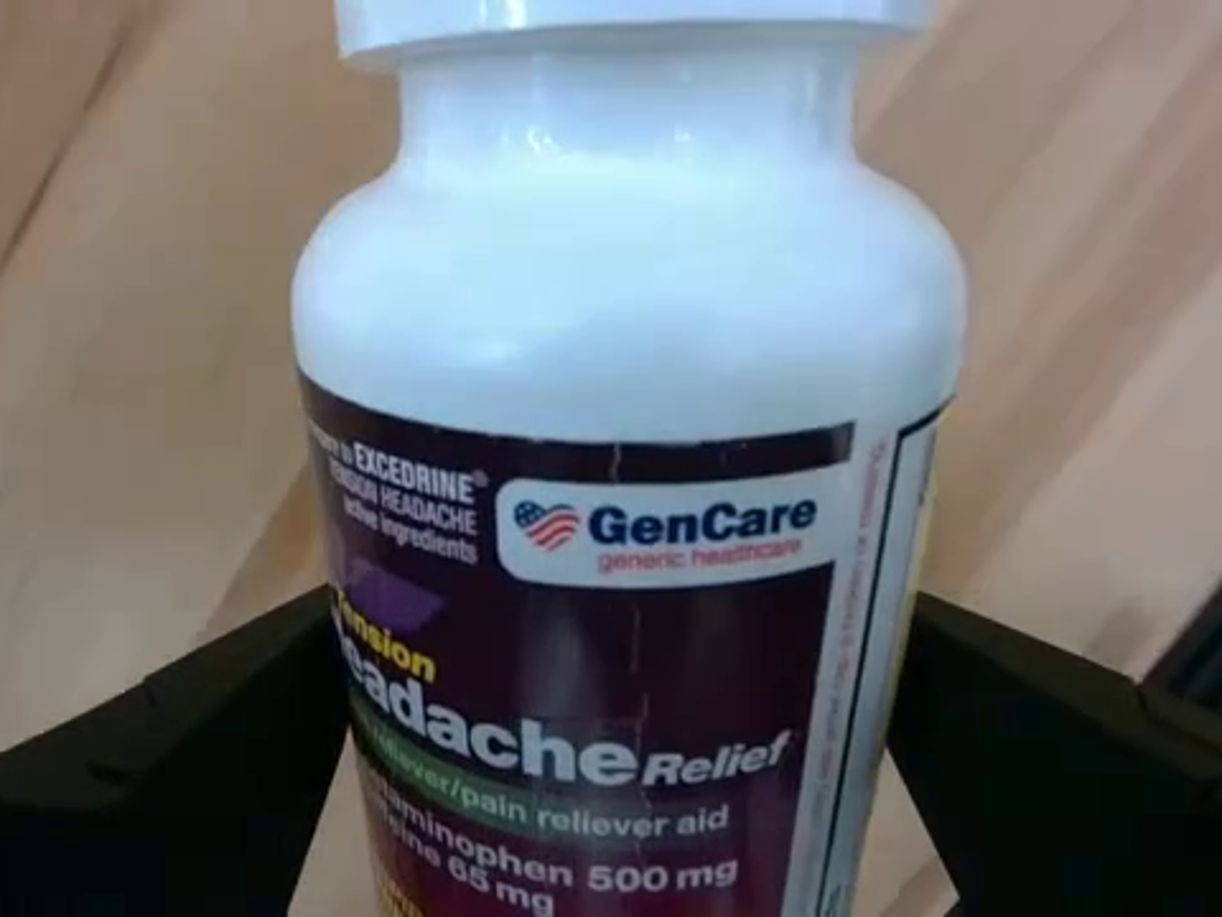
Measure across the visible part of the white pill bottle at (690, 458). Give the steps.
Real size ≈ 5.3 cm
Opposite edges: (311, 458), (930, 458)
Size in the image = 930 − 311 = 619 px
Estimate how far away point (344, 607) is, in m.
0.078
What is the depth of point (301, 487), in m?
0.105
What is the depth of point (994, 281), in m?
0.142
